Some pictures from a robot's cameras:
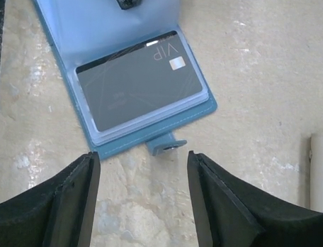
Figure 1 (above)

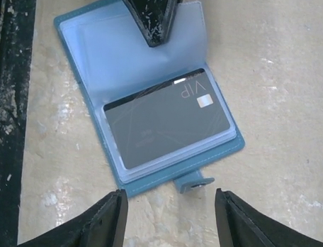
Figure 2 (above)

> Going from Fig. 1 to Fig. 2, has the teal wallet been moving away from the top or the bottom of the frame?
the top
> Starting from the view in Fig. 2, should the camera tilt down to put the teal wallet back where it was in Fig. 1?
yes
